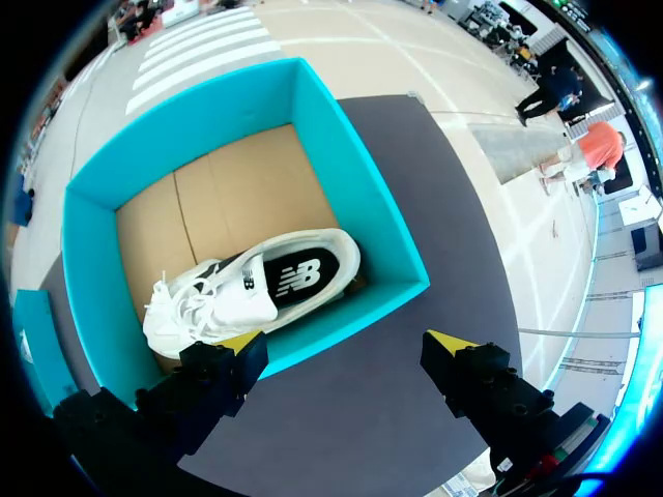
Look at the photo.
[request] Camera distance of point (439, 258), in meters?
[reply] around 0.349 meters
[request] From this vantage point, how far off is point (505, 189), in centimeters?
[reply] around 154.3 centimeters
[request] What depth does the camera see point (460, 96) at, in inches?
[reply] around 63.0 inches
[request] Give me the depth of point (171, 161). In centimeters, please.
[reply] around 22.4 centimeters
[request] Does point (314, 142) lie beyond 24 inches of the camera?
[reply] no
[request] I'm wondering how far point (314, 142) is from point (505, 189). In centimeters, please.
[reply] around 201.8 centimeters
